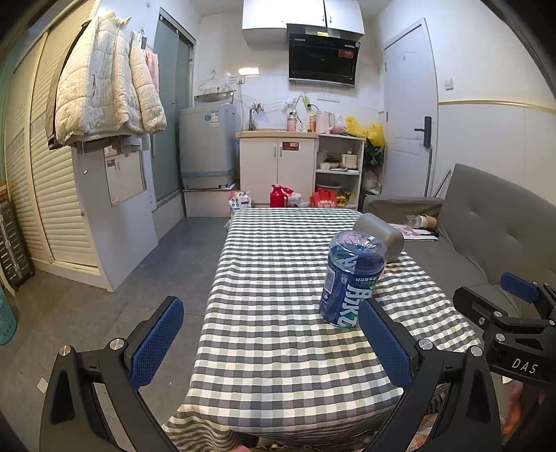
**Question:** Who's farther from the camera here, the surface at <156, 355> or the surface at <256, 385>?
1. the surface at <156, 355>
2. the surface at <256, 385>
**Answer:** 2.

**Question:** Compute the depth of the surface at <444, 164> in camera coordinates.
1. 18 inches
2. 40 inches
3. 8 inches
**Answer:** 2.

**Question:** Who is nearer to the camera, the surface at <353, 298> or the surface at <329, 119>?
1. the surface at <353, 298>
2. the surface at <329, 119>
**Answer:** 1.

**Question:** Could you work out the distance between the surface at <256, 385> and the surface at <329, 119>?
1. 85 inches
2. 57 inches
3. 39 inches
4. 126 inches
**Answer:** 1.

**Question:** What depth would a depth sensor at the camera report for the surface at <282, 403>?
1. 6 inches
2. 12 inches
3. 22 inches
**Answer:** 1.

